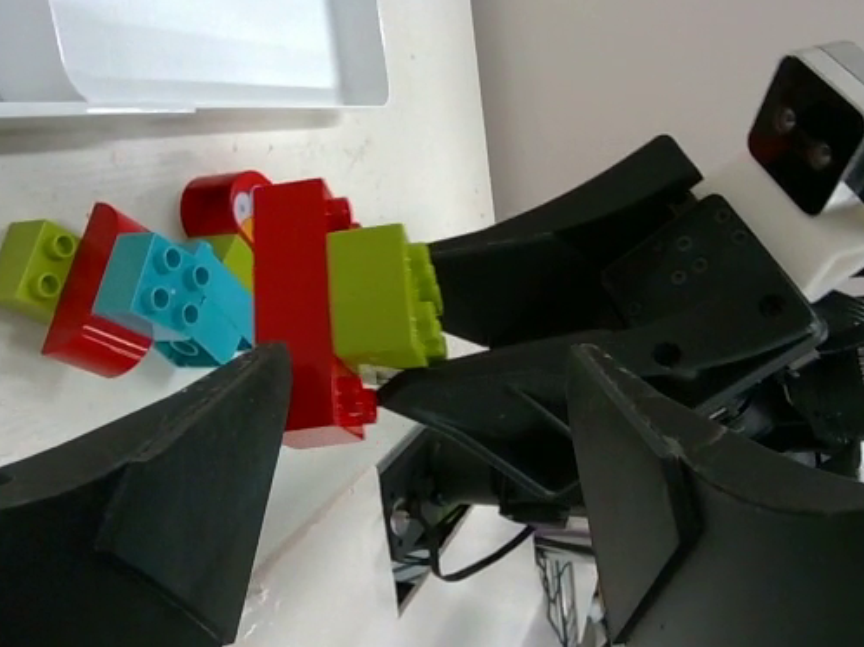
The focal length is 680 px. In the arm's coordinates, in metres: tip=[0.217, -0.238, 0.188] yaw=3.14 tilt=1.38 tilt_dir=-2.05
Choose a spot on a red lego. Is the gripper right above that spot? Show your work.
Red lego: pixel (297, 300)
Going straight down, the gripper lands at: (328, 361)
Offset right in the picture ≈ 0.000 m
Offset up in the picture ≈ 0.015 m
Picture right, in the arm's axes = (cos(yaw), sin(yaw)) = (cos(3.14), sin(3.14)) = (-1.000, 0.002)
Picture up, in the arm's axes = (-sin(yaw), cos(yaw)) = (-0.002, -1.000)
Move = offset right · picture right + offset up · picture up = 0.000 · (-1.000, 0.002) + 0.015 · (-0.002, -1.000) = (0.000, -0.015) m
New position = tip + move = (0.217, -0.238) + (0.000, -0.015) = (0.217, -0.253) m
Distance to move = √(0.000² + (-0.015)²) = 0.015 m
Lined up (within 0.02 m)? 0.015 < 0.02, so yes
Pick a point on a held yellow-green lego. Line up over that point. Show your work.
Held yellow-green lego: pixel (384, 295)
Going straight down, the gripper lands at: (328, 361)
Offset right in the picture ≈ 0.007 m
Offset up in the picture ≈ 0.016 m
Picture right, in the arm's axes = (cos(yaw), sin(yaw)) = (cos(3.14), sin(3.14)) = (-1.000, 0.002)
Picture up, in the arm's axes = (-sin(yaw), cos(yaw)) = (-0.002, -1.000)
Move = offset right · picture right + offset up · picture up = 0.007 · (-1.000, 0.002) + 0.016 · (-0.002, -1.000) = (-0.007, -0.016) m
New position = tip + move = (0.217, -0.238) + (-0.007, -0.016) = (0.210, -0.254) m
Distance to move = √((-0.007)² + (-0.016)²) = 0.017 m
Already lined up (within 0.02 m)? 0.017 < 0.02, so yes
